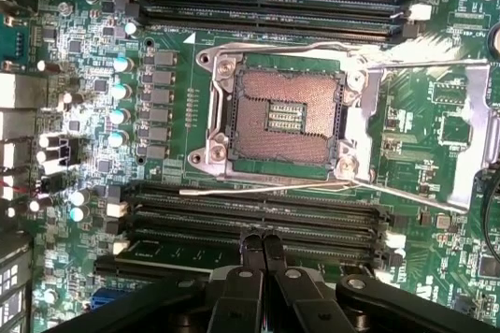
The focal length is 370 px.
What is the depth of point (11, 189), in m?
0.20
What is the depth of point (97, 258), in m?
0.21
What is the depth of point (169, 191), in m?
0.21
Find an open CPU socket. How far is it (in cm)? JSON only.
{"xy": [280, 110], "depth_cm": 20.0}
